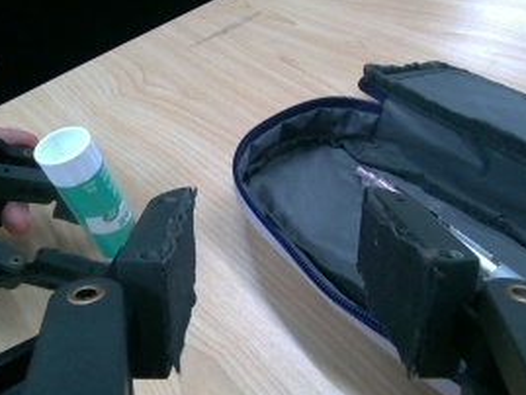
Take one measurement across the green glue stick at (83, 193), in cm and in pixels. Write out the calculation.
Physical span ≈ 2.2 cm
Endpoints: (68, 204), (108, 176)
Span in pixels = √((108 − 68)² + (204 − 176)²) = 49 px
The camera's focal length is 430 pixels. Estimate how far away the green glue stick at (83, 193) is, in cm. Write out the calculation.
Depth = focal length × physical span ÷ span in pixels = 430 × 2.2 ÷ 49 = 19.3 cm
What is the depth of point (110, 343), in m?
0.059
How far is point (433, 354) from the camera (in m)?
0.077
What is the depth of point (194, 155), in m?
0.312
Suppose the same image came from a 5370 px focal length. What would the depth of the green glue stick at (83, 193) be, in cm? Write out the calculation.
Depth = focal length × physical span ÷ span in pixels = 5370 × 2.2 ÷ 49 = 241.1 cm
